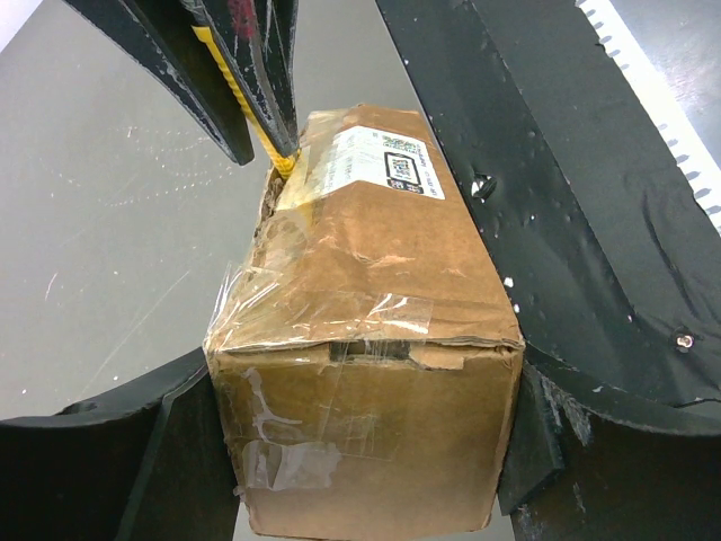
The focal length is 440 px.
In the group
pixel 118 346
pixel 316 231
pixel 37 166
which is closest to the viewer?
pixel 316 231

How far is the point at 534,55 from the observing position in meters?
0.287

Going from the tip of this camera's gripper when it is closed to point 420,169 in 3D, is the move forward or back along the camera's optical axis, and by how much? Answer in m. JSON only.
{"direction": "forward", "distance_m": 0.023}

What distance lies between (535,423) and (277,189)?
0.444 ft

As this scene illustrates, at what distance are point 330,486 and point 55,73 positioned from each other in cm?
73.4

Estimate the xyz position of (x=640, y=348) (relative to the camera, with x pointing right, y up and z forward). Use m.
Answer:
(0.152, -0.043, 0.241)

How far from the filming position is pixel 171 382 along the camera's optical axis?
8.7 centimetres

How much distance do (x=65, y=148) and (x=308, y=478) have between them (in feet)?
2.090

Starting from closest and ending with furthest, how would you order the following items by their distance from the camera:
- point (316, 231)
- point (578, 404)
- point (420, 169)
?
point (578, 404), point (316, 231), point (420, 169)

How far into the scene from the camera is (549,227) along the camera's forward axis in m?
0.272

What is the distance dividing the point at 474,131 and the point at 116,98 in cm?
45.1

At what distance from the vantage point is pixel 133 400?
7.6cm

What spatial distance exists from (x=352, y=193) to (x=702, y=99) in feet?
0.744

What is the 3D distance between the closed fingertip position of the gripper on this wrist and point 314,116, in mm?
151

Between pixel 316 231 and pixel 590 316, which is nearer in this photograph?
pixel 316 231

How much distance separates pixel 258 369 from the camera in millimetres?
93

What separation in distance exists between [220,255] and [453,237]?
0.326 meters

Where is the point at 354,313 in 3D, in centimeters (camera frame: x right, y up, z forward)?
(-0.3, -0.9, 9.4)

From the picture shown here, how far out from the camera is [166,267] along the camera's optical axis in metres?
0.445

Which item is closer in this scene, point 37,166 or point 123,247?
point 123,247

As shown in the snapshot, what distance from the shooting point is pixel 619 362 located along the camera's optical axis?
0.246m

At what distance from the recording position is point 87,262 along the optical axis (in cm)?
51.5

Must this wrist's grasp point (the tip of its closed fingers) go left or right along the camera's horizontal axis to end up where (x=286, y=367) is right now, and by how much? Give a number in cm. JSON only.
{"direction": "left", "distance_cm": 1.7}

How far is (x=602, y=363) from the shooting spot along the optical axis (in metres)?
0.250

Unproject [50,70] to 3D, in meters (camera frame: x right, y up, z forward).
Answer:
(-0.447, 0.283, 0.615)

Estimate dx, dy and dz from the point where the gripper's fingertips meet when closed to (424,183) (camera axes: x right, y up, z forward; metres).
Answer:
(0.020, 0.051, 0.010)

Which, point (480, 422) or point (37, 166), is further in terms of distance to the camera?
point (37, 166)
